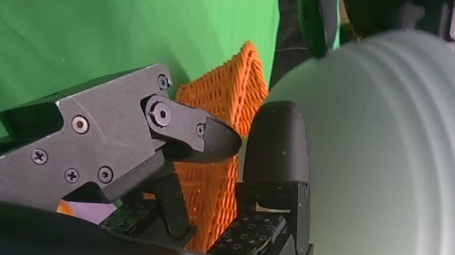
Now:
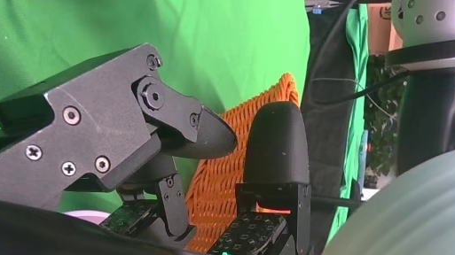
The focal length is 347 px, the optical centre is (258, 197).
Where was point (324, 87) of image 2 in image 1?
[295, 56]
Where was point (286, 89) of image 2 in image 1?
[247, 58]
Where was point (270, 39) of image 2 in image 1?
[234, 7]
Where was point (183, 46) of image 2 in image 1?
[141, 16]
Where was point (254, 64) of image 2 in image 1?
[218, 33]
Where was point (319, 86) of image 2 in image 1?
[291, 55]
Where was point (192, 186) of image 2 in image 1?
hidden
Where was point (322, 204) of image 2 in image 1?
hidden
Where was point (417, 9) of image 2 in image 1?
out of view
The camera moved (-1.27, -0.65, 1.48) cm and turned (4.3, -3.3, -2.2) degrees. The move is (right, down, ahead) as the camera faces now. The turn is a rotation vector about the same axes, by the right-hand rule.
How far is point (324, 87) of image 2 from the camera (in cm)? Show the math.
In image 1: (295, 56)
Lens distortion: small
With the camera's turn undone = (295, 56) rotated by (-4.3, 3.3, 2.2) degrees = (319, 86)
Shift in x = 319 - 324 = -5 px, too small to triangulate
Depth ~ 112.2 cm
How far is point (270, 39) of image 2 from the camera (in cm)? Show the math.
In image 1: (234, 7)
Lens distortion: small
With the camera's turn undone = (234, 7) rotated by (-4.3, 3.3, 2.2) degrees = (261, 39)
Shift in x = 261 - 270 = -9 px, too small to triangulate
Depth ~ 53.9 cm
